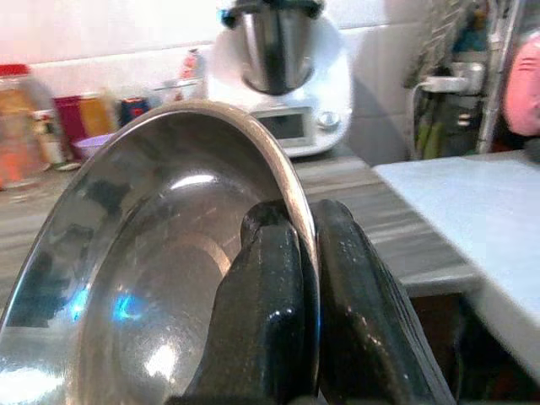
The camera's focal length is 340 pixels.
Q: the depth at the spot at (327, 73)?
A: around 0.665m
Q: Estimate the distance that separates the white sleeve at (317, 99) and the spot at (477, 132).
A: not in frame
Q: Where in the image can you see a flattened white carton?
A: not found
Q: Please estimate how far the spot at (124, 359) lies from the steel bowl at (153, 279).
A: around 0.038m
